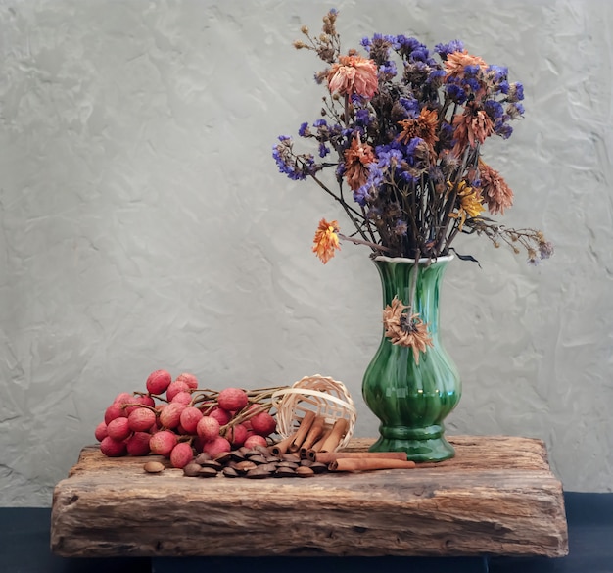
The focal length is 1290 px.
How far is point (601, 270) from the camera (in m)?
1.675
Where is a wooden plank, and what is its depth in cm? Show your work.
Location: (317, 510)
Opposite edges: (55, 514), (560, 502)
Size in the image = √((560 − 55)² + (514 − 502)²) = 505 px
Real size ≈ 52.5 cm
Distance from the camera = focal length × real size ÷ size in the image = 1290 × 52.5 ÷ 505 = 134.1 cm
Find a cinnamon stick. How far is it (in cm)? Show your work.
Location: (357, 455)
Opposite edges: (313, 456), (405, 454)
Size in the image = √((405 − 313)² + (456 − 454)²) = 92 px
Real size ≈ 10.2 cm
Distance from the camera = focal length × real size ÷ size in the image = 1290 × 10.2 ÷ 92 = 143.0 cm
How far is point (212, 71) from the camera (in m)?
1.683
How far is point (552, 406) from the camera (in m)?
1.692
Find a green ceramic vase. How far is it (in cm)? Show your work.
Location: (409, 380)
Opposite edges: (409, 259), (415, 460)
Size in the image = √((415 − 409)² + (460 − 259)²) = 201 px
Real size ≈ 22.7 cm
Distance from the camera = focal length × real size ÷ size in the image = 1290 × 22.7 ÷ 201 = 145.7 cm
